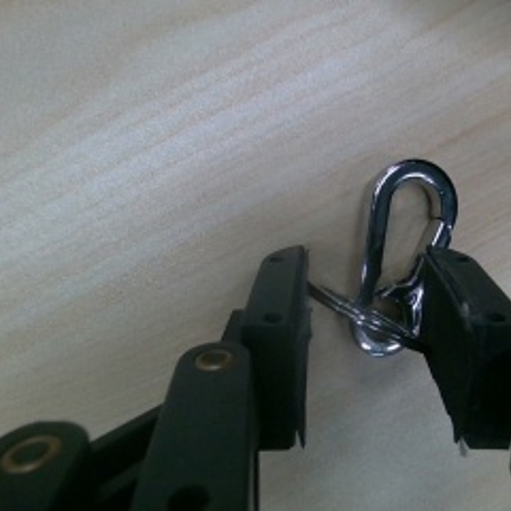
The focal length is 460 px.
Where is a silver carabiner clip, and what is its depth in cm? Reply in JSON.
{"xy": [382, 333], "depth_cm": 11.0}
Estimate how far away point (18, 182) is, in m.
0.101
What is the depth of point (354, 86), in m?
0.111
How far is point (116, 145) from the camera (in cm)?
10.3
